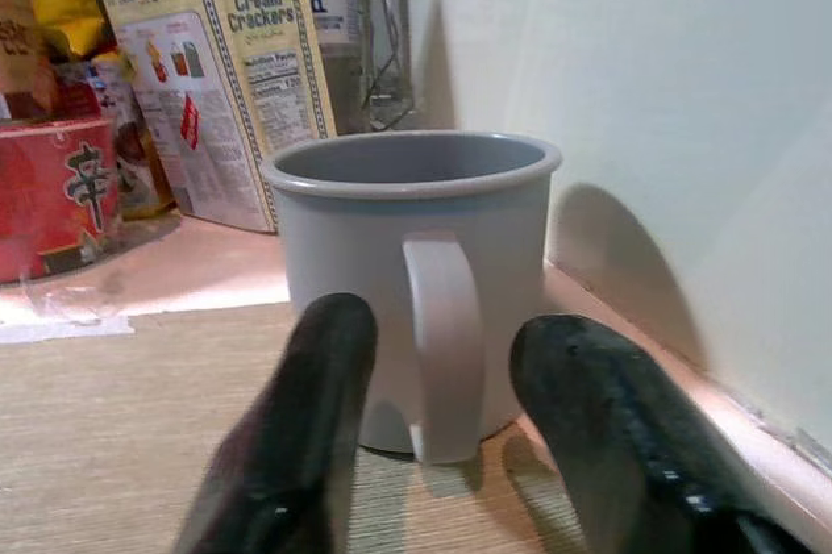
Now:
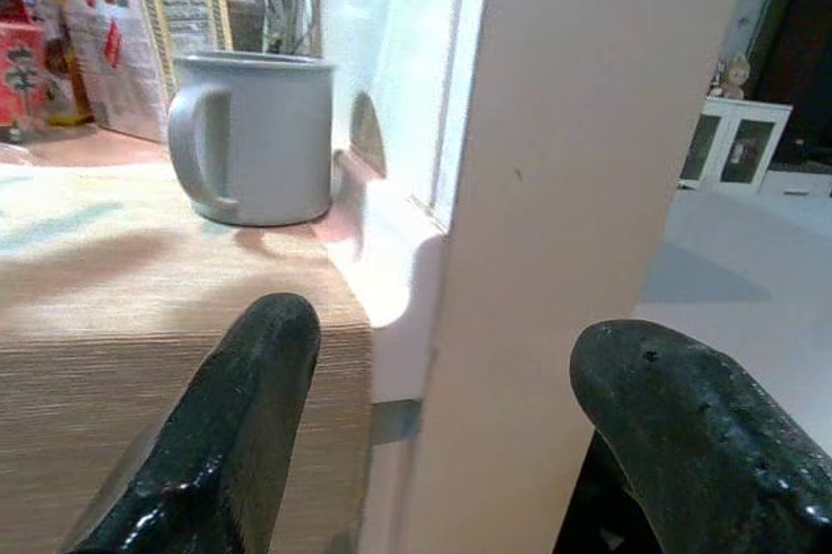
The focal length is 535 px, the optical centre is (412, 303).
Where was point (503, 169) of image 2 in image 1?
out of view
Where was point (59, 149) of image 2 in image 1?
[138, 262]
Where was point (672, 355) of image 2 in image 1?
on the gripper
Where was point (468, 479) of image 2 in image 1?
out of view
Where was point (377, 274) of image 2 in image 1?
out of view
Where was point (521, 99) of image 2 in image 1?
out of view
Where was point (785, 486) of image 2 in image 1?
on the gripper
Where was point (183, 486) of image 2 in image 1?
on the gripper
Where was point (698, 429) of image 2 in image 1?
on the gripper
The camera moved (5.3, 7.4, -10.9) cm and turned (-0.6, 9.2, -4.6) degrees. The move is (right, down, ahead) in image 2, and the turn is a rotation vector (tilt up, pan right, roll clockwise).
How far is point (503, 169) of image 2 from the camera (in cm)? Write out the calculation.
In image 1: out of view, so can't triangulate
Depth ~ 18.4 cm
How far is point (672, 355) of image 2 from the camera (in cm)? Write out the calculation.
In image 1: it moves with the camera, so can't triangulate
Depth ~ 7.7 cm
